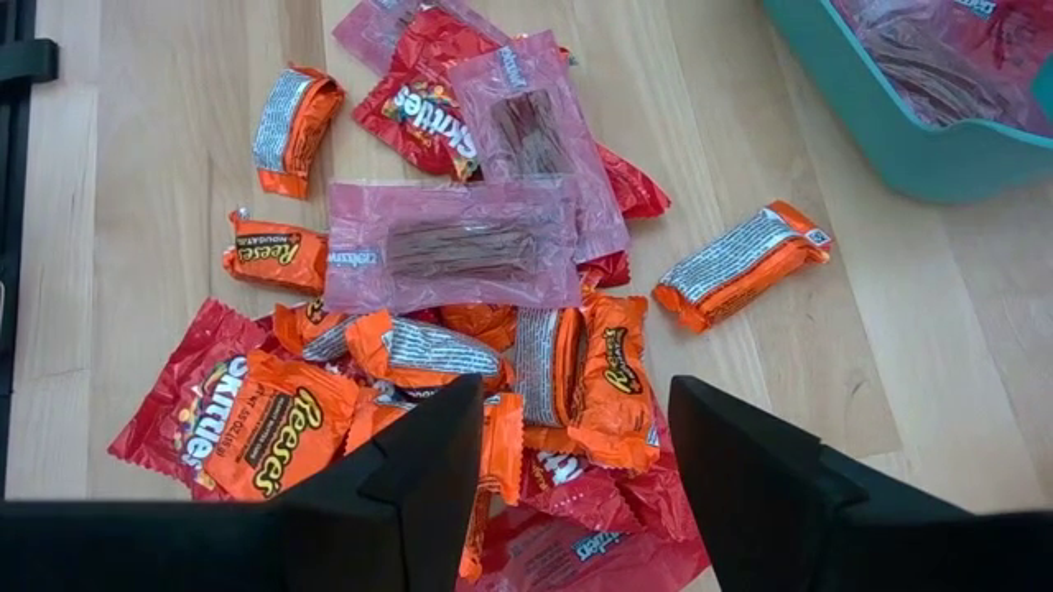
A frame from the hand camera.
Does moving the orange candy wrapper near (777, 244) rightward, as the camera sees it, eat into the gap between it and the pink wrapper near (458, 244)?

no

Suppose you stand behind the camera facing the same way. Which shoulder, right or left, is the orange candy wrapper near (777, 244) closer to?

right

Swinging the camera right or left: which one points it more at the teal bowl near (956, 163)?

right

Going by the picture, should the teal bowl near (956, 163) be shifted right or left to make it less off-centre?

left

